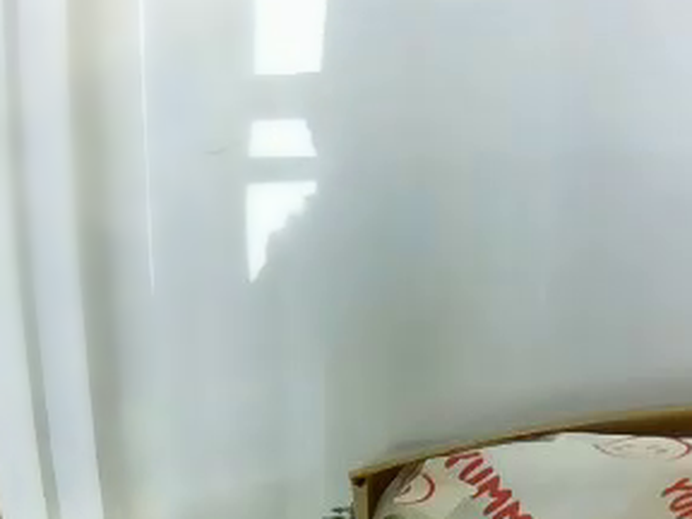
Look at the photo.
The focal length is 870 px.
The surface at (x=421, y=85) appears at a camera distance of 0.151 metres.
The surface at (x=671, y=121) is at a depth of 0.153 metres.
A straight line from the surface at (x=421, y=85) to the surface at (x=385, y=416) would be 0.061 metres long.
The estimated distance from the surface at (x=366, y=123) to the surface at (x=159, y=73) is 0.038 metres.
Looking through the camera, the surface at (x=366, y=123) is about 0.152 metres away.
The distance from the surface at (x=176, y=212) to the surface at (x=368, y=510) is 0.063 metres.
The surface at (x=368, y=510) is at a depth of 0.149 metres.
